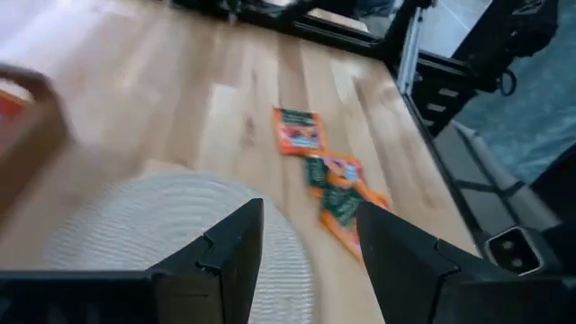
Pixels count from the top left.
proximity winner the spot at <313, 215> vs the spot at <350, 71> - The spot at <313, 215>
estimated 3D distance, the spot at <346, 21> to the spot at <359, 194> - 52 centimetres
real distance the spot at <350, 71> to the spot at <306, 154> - 26 centimetres
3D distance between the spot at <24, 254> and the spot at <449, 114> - 77 centimetres
